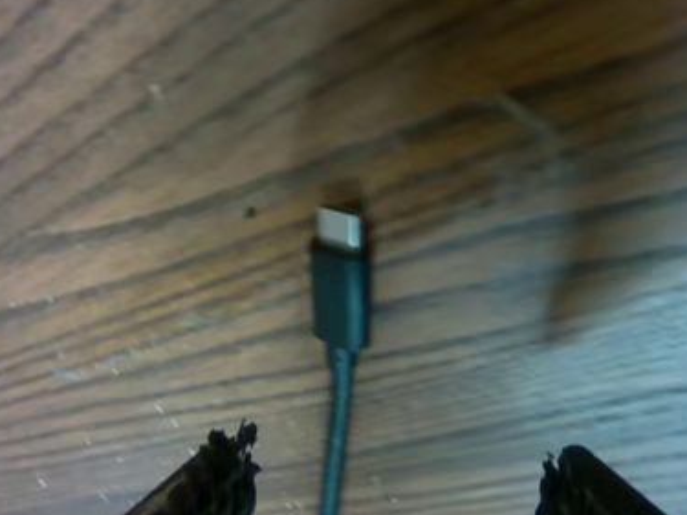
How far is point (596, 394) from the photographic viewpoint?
110 mm

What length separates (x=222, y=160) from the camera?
112 mm

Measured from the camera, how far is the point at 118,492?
0.174 m

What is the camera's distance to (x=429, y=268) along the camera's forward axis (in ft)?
0.356

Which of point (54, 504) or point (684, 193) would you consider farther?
point (54, 504)

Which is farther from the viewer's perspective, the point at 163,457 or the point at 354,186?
the point at 163,457

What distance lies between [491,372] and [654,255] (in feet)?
0.127

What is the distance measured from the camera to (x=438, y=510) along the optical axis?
0.452 feet

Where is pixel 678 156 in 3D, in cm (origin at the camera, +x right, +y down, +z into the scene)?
(5.1, -1.5, 8.5)

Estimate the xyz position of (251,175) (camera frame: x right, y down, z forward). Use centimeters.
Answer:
(-1.6, -1.5, 11.1)

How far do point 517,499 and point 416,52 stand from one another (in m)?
0.097

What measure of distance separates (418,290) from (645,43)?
0.185ft

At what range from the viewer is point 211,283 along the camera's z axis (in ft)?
0.415

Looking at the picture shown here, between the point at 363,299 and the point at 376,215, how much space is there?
1.7cm

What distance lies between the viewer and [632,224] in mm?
92

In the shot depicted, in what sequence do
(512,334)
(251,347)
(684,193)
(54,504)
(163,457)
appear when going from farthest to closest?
(54,504) > (163,457) > (251,347) > (512,334) > (684,193)

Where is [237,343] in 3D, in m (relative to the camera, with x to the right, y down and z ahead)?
(-0.022, 0.019, 0.132)

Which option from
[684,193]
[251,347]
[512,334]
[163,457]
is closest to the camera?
[684,193]

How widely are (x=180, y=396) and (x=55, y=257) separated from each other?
42 millimetres

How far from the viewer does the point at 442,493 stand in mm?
135

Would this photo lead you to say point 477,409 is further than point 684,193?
Yes

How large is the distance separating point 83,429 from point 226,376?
0.172ft

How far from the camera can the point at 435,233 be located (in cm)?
10.5
